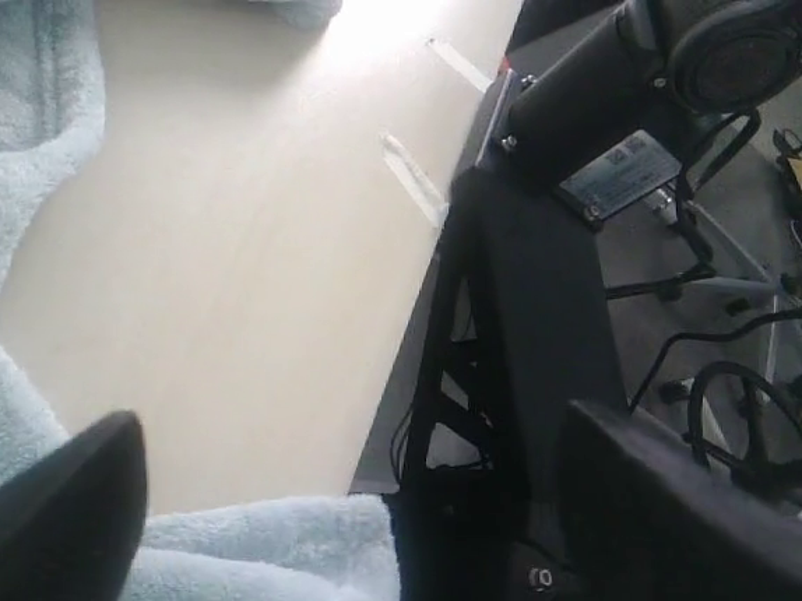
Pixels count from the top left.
To point right at the towel at (245, 589), the image-frame shift for the gripper is down.
Projected onto the approach axis, the distance from the fingertips to the towel at (245, 589) comes to 8.1 centimetres.
Taken left-right from the claw, the towel at (245, 589) is located 3.7 centimetres to the left.
